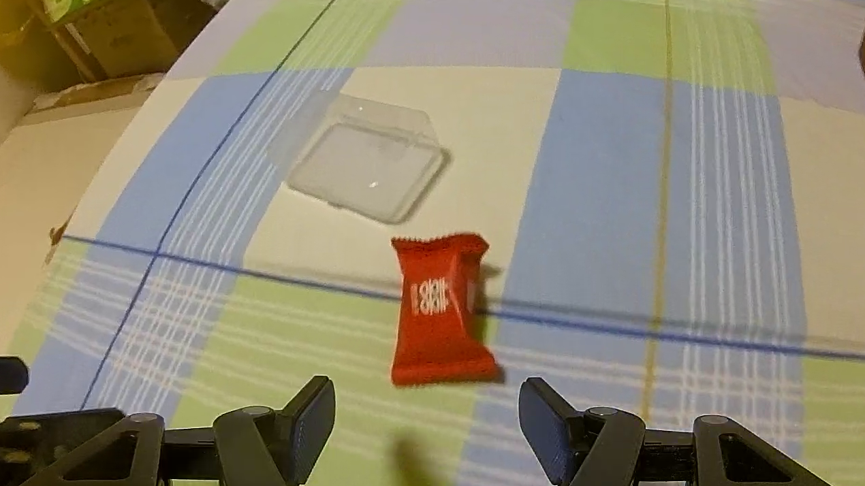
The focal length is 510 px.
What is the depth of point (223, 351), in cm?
24.8
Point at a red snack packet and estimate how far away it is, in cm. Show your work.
Position in the image: (436, 349)
Opposite edges: (433, 240), (445, 380)
Size in pixels = sqrt((445 - 433)^2 + (380 - 240)^2) = 141 px
Actual size ≈ 6.1 cm
Depth = focal length * actual size / size in pixels = 510 * 6.1 / 141 = 22.1 cm
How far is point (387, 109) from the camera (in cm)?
31.4
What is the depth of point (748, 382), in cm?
18.2
